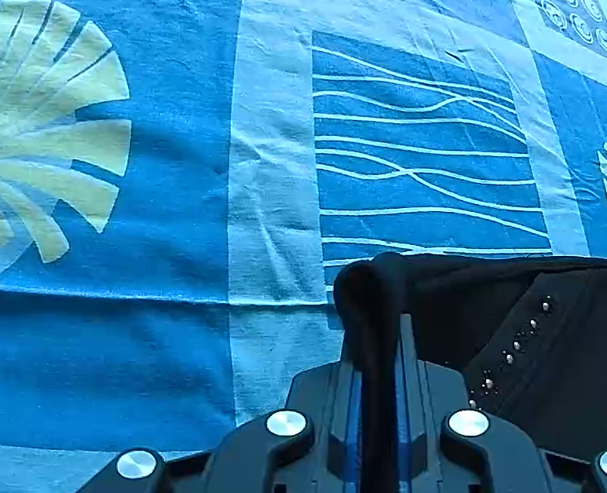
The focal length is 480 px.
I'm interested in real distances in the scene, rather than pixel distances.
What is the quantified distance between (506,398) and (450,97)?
165 millimetres

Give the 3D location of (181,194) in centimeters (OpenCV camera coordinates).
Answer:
(-4.8, -1.9, 18.2)

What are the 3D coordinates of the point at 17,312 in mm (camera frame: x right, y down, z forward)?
(-100, 24, 146)

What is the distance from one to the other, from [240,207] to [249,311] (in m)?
0.041

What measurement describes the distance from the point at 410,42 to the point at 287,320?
176mm

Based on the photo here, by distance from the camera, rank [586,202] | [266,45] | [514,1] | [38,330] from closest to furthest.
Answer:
[38,330], [266,45], [586,202], [514,1]

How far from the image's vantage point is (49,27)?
0.178 m

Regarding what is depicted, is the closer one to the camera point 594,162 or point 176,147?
point 176,147

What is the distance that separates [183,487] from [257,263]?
0.119 m

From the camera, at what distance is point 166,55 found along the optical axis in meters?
0.197

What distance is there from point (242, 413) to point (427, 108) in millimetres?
178

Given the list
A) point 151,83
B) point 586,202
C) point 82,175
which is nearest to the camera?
point 82,175

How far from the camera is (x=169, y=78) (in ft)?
0.638

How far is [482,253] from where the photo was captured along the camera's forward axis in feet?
0.747

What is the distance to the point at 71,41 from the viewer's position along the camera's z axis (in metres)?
0.181

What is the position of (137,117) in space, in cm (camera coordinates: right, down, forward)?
(-6.9, -5.1, 18.4)

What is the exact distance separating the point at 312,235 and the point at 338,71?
0.295 ft

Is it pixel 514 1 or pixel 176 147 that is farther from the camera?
pixel 514 1

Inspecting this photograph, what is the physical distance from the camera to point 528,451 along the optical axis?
6.6cm

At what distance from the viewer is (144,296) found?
165 millimetres

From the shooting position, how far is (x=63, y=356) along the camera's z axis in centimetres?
14.8

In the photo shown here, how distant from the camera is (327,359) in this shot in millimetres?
182

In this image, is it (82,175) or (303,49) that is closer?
(82,175)
